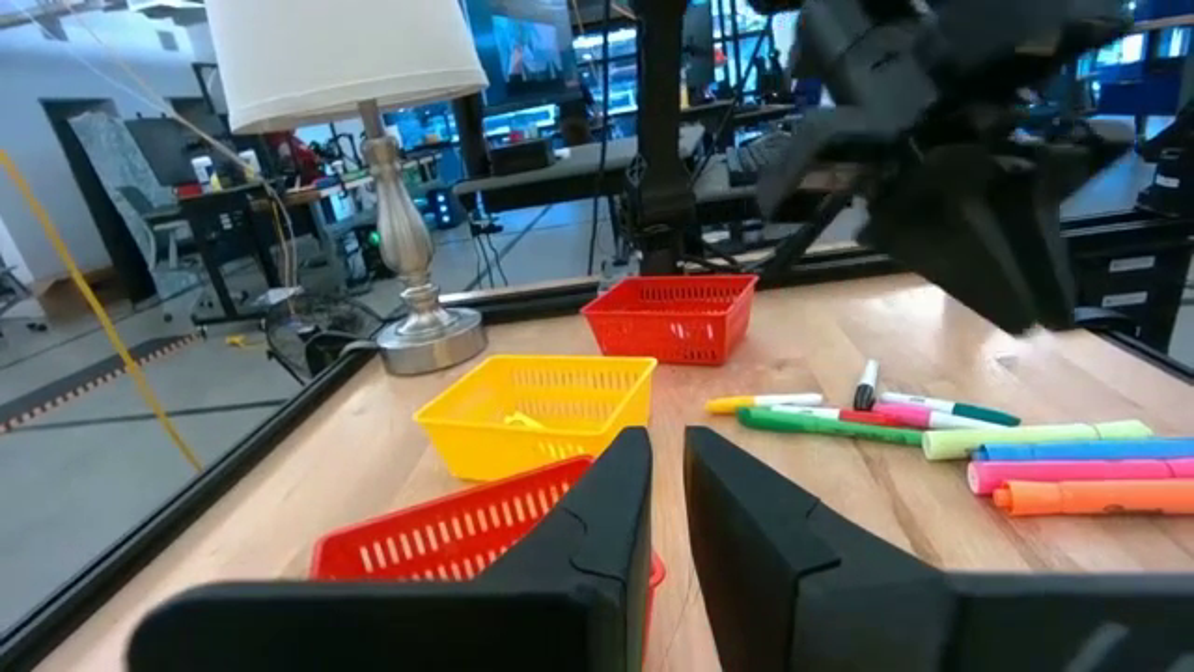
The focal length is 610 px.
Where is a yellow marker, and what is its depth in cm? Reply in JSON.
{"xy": [728, 404], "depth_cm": 48.2}
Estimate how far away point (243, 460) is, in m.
0.53
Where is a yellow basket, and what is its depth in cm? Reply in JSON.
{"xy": [532, 411], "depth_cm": 52.2}
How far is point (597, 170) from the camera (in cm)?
113.1
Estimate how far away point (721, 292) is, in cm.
64.5
